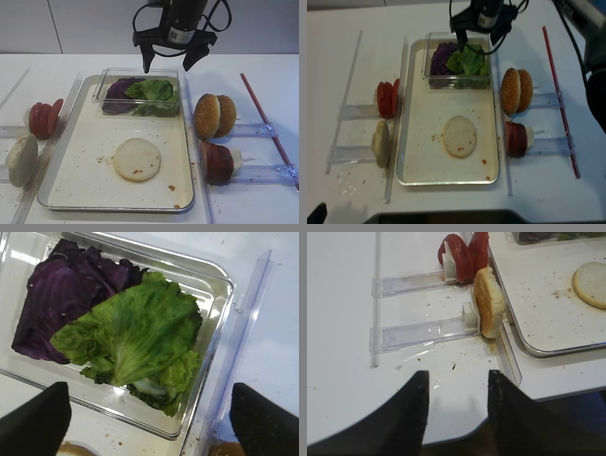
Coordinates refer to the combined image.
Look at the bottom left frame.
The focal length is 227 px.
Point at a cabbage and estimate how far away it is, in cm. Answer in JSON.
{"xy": [56, 292], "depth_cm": 19.7}
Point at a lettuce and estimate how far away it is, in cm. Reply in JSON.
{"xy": [135, 332], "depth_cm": 19.3}
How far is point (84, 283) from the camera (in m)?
0.193
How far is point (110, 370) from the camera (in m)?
0.215
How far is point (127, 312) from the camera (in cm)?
18.9
